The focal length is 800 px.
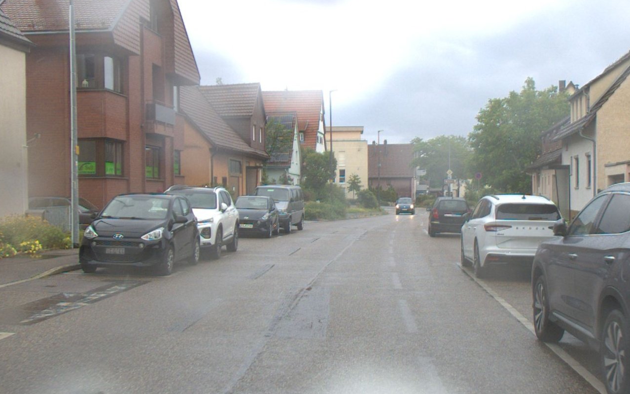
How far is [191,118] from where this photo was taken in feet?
142

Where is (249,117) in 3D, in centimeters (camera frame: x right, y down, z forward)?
(-435, -508, 5345)

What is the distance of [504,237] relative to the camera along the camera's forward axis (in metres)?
15.1

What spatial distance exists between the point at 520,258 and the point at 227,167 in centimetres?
3323

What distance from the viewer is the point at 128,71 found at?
31.0 metres

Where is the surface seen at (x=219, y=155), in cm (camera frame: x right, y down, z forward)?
(-537, -221, 4506)

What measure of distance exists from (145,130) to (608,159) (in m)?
18.5

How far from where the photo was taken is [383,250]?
2398 centimetres

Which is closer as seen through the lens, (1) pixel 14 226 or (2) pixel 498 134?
(1) pixel 14 226

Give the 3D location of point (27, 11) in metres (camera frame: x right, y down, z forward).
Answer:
(-10.81, -6.65, 30.34)

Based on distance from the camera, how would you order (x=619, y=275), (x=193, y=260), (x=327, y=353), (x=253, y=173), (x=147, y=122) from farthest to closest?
(x=253, y=173), (x=147, y=122), (x=193, y=260), (x=327, y=353), (x=619, y=275)

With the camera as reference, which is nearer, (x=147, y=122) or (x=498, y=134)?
(x=147, y=122)

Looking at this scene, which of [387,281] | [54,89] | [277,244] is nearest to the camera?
[387,281]

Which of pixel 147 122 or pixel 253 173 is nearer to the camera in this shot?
pixel 147 122

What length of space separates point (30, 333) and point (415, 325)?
14.8 feet

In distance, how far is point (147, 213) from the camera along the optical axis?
48.1 feet

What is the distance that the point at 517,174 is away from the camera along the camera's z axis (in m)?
62.2

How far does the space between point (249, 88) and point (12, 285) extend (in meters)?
43.4

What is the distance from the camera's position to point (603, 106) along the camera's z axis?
3066cm

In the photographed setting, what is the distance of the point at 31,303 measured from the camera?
1129 centimetres

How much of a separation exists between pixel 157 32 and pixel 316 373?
30.3 m

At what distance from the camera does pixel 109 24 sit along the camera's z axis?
1127 inches

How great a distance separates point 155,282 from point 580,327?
8619mm
